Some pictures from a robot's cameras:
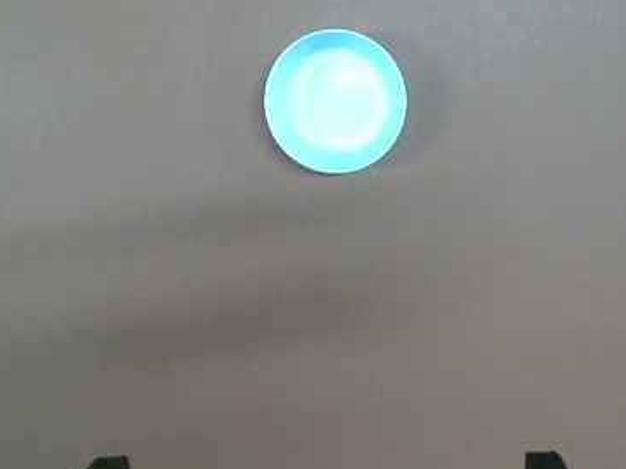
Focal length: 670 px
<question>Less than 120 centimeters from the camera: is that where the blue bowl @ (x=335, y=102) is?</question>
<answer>Yes</answer>
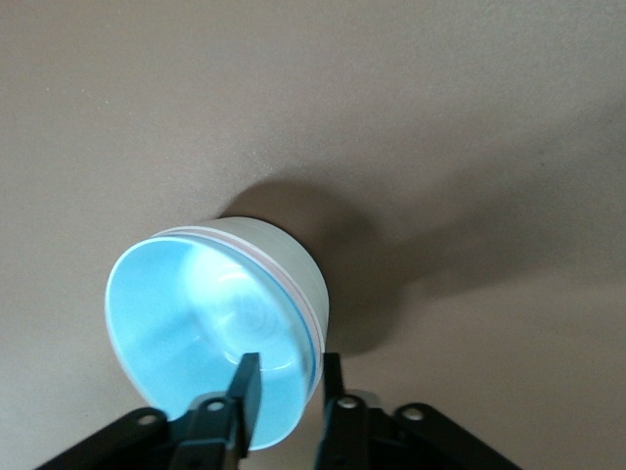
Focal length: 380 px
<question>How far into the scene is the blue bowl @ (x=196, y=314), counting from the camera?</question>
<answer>Roughly 22.4 centimeters.</answer>
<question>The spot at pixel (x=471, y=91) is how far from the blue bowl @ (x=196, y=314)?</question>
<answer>About 18.5 centimeters, straight-line.</answer>
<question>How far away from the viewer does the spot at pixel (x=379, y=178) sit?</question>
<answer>Somewhere near 18.7 centimeters.</answer>
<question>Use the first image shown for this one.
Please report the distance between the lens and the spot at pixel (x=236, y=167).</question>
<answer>62.9 centimeters or so.</answer>
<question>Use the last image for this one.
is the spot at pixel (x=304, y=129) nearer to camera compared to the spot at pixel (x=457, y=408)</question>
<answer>Yes</answer>
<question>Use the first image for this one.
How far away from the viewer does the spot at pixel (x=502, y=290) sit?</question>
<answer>Estimated at 62.5 centimeters.</answer>
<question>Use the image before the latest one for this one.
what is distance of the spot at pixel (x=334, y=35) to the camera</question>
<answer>It's 57.0 centimeters away.</answer>
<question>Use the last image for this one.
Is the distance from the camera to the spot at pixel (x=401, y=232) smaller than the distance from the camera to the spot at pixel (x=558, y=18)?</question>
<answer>No</answer>
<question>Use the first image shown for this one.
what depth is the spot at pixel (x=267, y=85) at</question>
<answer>The depth is 58.2 centimeters.</answer>
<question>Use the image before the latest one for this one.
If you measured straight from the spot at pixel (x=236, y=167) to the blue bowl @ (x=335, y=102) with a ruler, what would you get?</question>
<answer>That's roughly 11.1 centimeters.</answer>
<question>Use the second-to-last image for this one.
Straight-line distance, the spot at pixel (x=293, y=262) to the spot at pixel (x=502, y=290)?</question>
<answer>My estimate is 20.1 centimeters.</answer>
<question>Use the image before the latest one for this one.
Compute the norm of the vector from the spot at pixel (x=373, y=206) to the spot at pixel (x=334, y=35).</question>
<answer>Around 15.8 centimeters, point to point.</answer>
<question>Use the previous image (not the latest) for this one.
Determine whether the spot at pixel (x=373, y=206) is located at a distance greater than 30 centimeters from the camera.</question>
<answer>Yes</answer>
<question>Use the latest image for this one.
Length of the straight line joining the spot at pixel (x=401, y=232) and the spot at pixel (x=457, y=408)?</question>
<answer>I get 11.4 centimeters.</answer>
